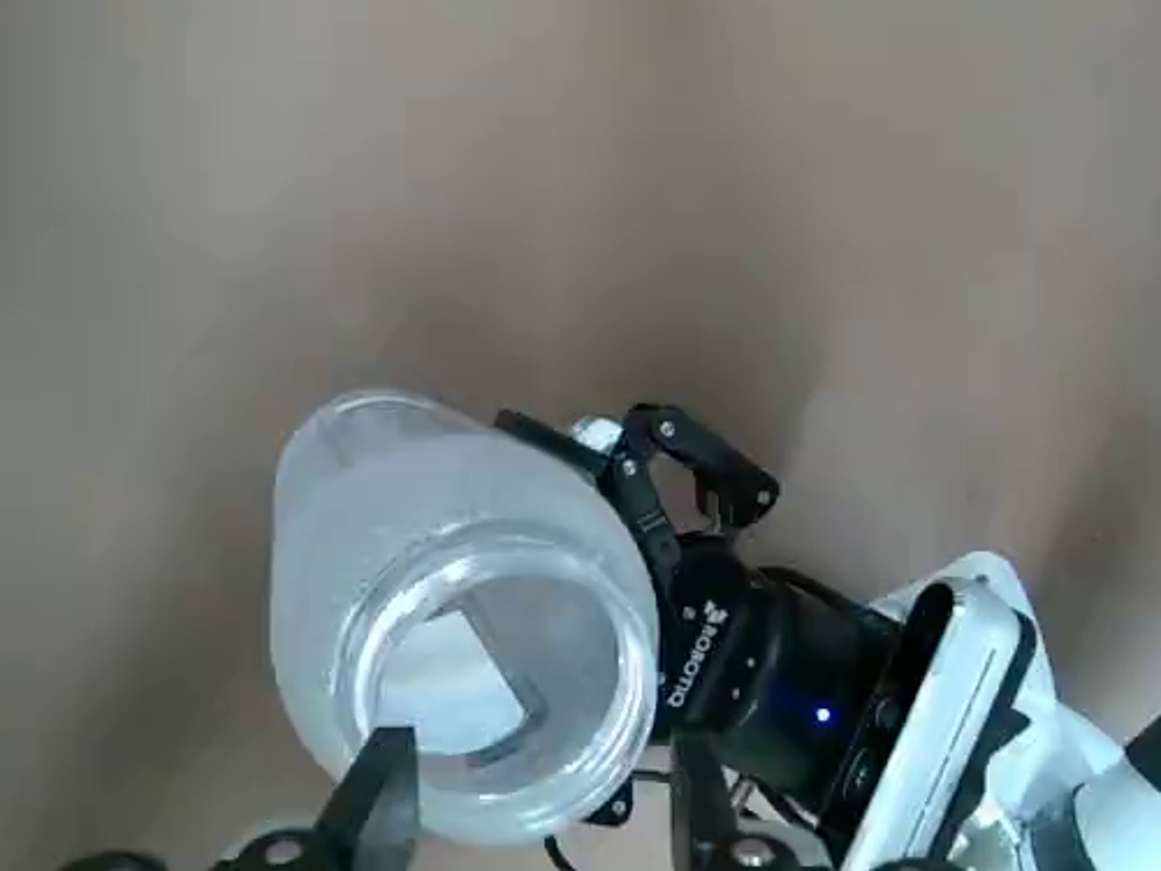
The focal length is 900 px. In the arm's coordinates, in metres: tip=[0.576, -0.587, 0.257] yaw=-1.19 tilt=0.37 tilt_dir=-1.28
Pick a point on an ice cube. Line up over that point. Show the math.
Ice cube: pixel (457, 684)
Where the gripper would land: (501, 702)
Error right in the image ≈ -0.008 m
Error up in the image ≈ 0.004 m
Image right, in the arm's axes = (cos(yaw), sin(yaw)) = (cos(-1.19), sin(-1.19)) = (0.372, -0.928)
Image up, in the arm's axes = (-sin(yaw), cos(yaw)) = (0.928, 0.372)
Move = error right * image right + error up * image up = -0.008 * (0.372, -0.928) + 0.004 * (0.928, 0.372) = (0.001, 0.009) m
New position = tip + move = (0.576, -0.587) + (0.001, 0.009) = (0.577, -0.578) m
Distance to move = sqrt(0.001^2 + 0.009^2) = 0.009 m
Already lined up (within 0.02 m)? 0.009 < 0.02, so yes
